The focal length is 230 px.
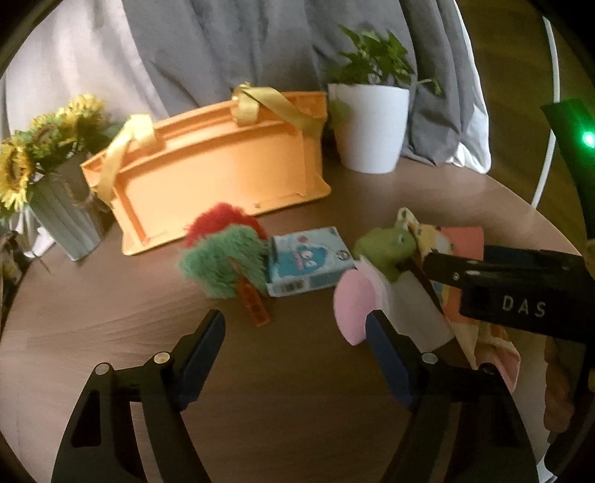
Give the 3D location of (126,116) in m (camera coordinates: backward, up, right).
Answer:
(-0.287, 0.260, -0.322)

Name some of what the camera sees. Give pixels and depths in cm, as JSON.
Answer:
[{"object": "blue tissue pack", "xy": [309, 262], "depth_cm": 18.1}, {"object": "orange crate", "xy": [219, 175], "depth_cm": 23.7}, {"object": "colourful cloth book", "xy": [465, 242], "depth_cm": 14.5}, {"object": "green plant", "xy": [372, 130], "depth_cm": 30.5}, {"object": "green frog plush", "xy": [387, 247], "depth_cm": 17.2}]

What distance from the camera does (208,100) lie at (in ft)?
1.12

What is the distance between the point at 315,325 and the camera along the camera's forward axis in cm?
16.8

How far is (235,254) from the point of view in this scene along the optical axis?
0.16m

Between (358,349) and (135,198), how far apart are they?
0.27 metres

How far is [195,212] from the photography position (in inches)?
10.08

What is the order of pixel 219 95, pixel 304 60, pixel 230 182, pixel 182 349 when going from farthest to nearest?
pixel 219 95 > pixel 304 60 > pixel 230 182 > pixel 182 349

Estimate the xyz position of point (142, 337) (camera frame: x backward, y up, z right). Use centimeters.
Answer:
(-16.5, -7.8, -14.0)

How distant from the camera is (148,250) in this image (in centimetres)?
25.8

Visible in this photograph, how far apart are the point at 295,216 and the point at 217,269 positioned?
138 mm

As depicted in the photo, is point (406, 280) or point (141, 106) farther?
point (141, 106)

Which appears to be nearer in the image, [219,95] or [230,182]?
[230,182]

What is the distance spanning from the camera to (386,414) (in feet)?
0.36

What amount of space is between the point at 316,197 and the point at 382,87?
0.20 metres

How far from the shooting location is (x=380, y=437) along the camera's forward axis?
9.9 centimetres

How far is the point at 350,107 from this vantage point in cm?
28.8

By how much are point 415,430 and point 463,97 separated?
535 millimetres
